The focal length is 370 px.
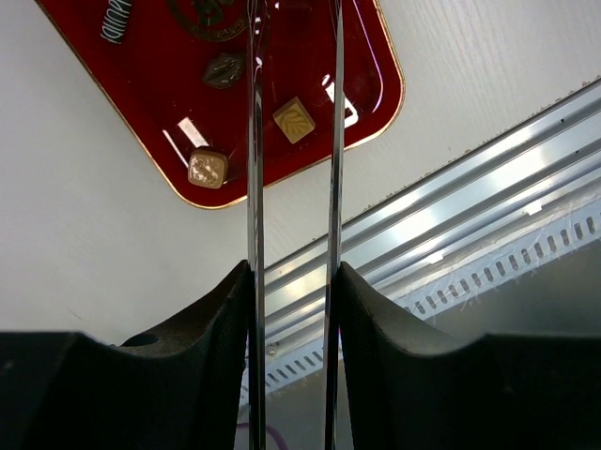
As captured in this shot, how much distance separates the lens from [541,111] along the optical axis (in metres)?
0.253

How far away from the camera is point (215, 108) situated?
9.64 inches

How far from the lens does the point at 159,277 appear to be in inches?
12.42

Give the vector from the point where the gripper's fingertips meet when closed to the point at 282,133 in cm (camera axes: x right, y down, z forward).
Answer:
(-1.0, -8.3, 10.4)

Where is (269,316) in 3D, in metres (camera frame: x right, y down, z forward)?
(-0.029, 0.082, 0.340)

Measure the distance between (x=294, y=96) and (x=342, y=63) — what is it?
0.037 meters

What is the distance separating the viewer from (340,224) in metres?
0.292

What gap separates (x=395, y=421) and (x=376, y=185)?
0.746ft

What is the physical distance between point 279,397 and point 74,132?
318 millimetres

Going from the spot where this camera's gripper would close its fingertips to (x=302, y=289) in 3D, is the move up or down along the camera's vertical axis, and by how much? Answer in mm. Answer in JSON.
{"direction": "down", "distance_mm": 37}

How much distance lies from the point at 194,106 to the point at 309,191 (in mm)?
100

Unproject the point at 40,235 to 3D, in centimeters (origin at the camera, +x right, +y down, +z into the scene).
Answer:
(-20.9, 0.7, 29.2)

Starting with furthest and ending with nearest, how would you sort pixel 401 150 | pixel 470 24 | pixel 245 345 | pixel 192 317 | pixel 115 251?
pixel 115 251 > pixel 401 150 > pixel 470 24 > pixel 245 345 > pixel 192 317

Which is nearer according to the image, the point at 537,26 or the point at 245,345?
the point at 245,345

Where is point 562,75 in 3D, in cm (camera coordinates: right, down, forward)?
(17.3, -10.1, 24.2)

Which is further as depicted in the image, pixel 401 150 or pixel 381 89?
pixel 401 150

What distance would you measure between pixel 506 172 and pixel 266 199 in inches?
7.18

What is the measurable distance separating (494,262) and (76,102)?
34.3 centimetres

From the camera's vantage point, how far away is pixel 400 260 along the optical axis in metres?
0.312

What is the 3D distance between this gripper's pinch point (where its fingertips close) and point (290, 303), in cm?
19.1

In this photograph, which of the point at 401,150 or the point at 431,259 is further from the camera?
the point at 431,259

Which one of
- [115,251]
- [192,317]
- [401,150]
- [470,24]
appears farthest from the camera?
[115,251]

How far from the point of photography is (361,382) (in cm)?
8.4

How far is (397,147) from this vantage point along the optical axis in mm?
264

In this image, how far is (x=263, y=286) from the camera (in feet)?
1.057

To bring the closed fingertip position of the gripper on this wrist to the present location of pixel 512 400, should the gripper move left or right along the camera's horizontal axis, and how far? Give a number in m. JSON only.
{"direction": "right", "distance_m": 0.022}

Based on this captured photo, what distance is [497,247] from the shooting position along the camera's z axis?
0.308 m
